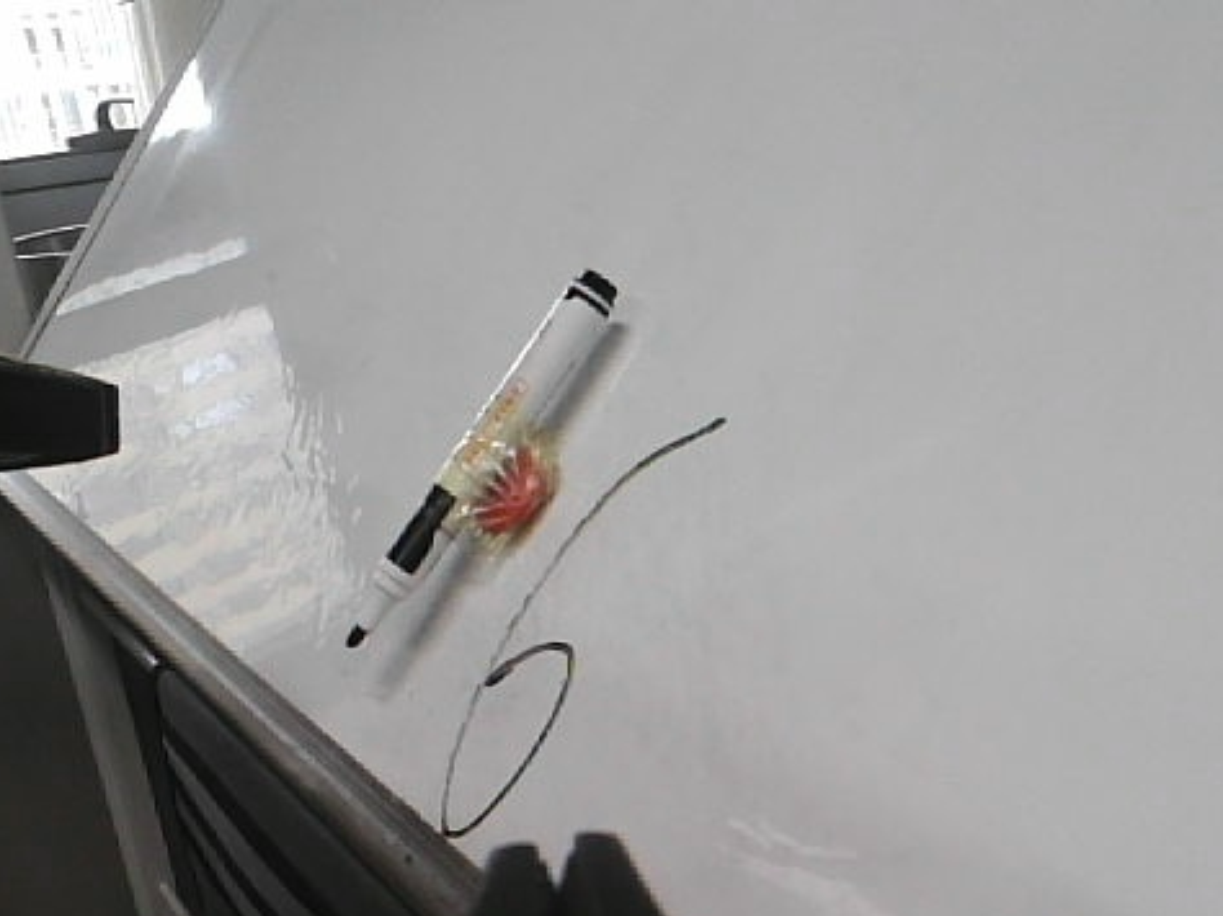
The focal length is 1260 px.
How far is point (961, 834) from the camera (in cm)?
25.9
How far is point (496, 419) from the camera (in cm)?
39.3
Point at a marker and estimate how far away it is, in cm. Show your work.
Location: (566, 336)
Edge pixels: (349, 646), (608, 279)
Size in the image = √((608 − 349)² + (646 − 279)²) = 449 px
Actual size ≈ 14.1 cm
Distance from the camera = focal length × actual size / size in the image = 1260 × 14.1 / 449 = 39.6 cm
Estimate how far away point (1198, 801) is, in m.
0.229
